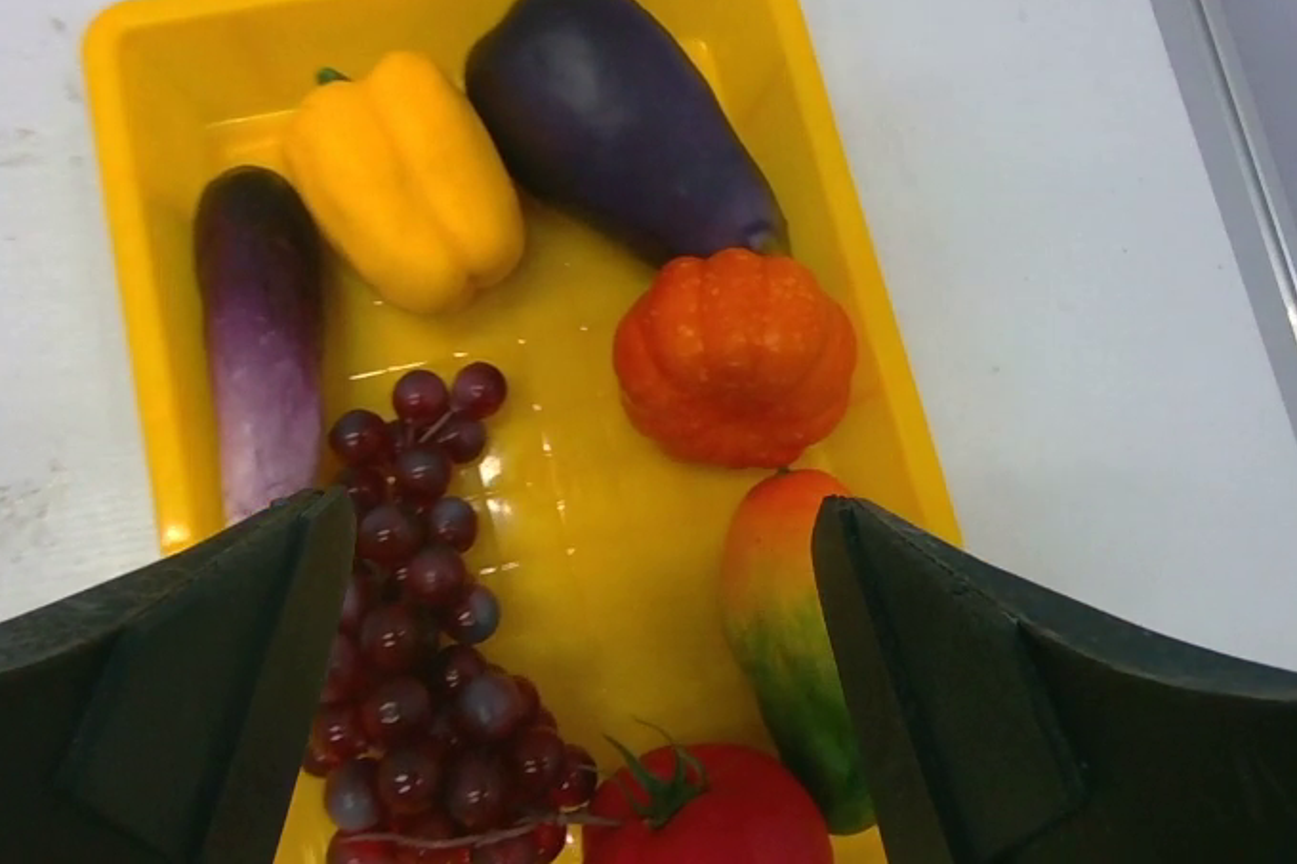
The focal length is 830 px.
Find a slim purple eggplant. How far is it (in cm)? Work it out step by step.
Pixel: (256, 243)
Endpoints: (207, 347), (321, 337)
Span in the image = sqrt((321 - 207)^2 + (347 - 337)^2) = 114 px
Real span ≈ 3.6 cm
Depth = focal length * real span / span in the image = 830 * 3.6 / 114 = 26.2 cm
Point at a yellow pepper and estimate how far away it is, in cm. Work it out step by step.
Pixel: (397, 172)
Endpoints: (346, 81), (472, 297)
Span in the image = sqrt((472 - 346)^2 + (297 - 81)^2) = 250 px
Real span ≈ 8.1 cm
Depth = focal length * real span / span in the image = 830 * 8.1 / 250 = 26.9 cm
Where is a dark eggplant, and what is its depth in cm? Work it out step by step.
Pixel: (622, 149)
Endpoints: (531, 193), (708, 87)
Span in the image = sqrt((708 - 531)^2 + (193 - 87)^2) = 206 px
Real span ≈ 7.2 cm
Depth = focal length * real span / span in the image = 830 * 7.2 / 206 = 29.0 cm
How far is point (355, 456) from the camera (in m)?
0.283
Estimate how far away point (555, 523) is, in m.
0.317
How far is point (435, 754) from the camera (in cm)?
24.3
